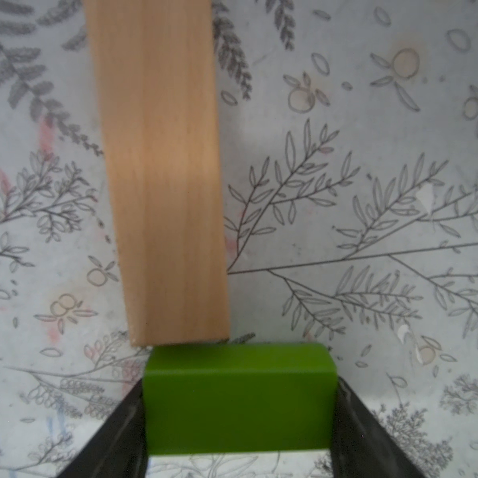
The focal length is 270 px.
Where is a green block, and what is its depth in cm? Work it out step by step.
Pixel: (229, 399)
Edges: (143, 400), (334, 396)
Apparent size = sqrt((334 - 143)^2 + (400 - 396)^2) = 191 px
Real size ≈ 5.9 cm
Depth = focal length * real size / apparent size = 270 * 5.9 / 191 = 8.3 cm
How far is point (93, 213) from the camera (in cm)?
8.4
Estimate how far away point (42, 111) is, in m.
0.078
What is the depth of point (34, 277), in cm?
8.7
